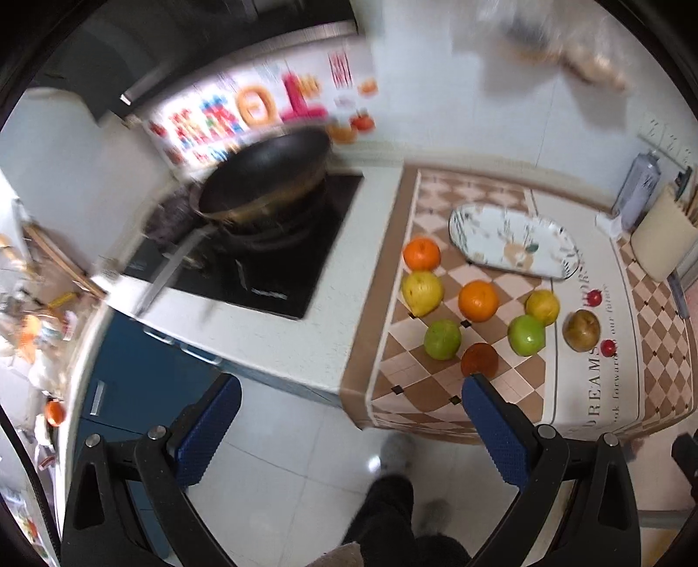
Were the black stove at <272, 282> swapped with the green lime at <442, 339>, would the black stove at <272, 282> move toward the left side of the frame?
no

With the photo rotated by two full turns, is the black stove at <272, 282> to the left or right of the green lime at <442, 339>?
left

